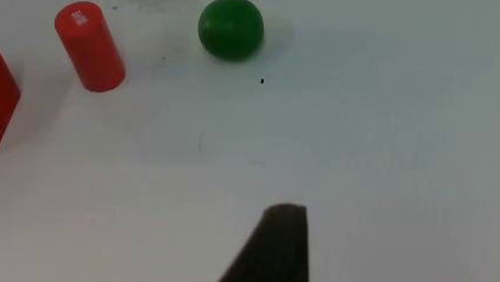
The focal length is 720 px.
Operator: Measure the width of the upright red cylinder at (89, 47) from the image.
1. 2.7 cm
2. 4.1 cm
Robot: 1. 2.7 cm
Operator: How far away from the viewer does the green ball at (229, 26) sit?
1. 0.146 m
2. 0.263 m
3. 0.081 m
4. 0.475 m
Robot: 4. 0.475 m
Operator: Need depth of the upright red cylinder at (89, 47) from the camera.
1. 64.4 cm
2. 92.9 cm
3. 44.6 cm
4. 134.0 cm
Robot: 3. 44.6 cm
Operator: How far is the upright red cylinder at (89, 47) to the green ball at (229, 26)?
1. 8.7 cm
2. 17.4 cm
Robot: 1. 8.7 cm
